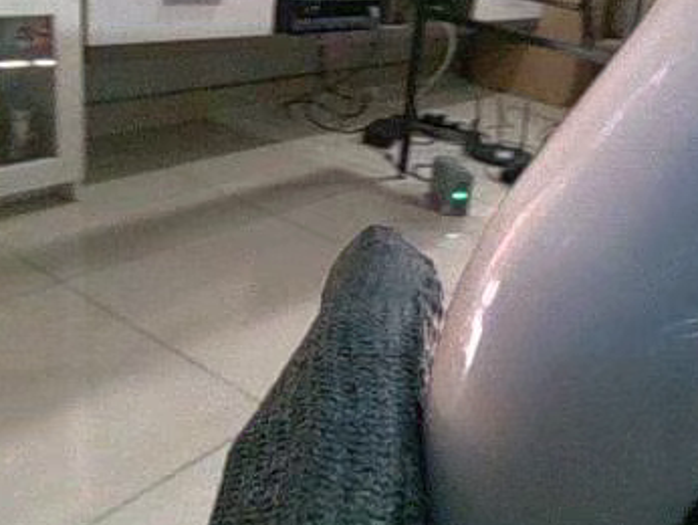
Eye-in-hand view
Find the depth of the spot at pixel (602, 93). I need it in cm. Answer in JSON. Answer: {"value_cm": 6.0}
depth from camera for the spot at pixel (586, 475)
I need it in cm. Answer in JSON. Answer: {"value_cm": 5.7}
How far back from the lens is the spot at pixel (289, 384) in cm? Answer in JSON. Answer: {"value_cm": 6.9}
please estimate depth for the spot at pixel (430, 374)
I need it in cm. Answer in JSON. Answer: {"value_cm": 6.7}
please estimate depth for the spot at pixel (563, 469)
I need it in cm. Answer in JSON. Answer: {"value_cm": 5.8}
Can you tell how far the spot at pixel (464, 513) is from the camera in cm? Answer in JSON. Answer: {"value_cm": 6.2}
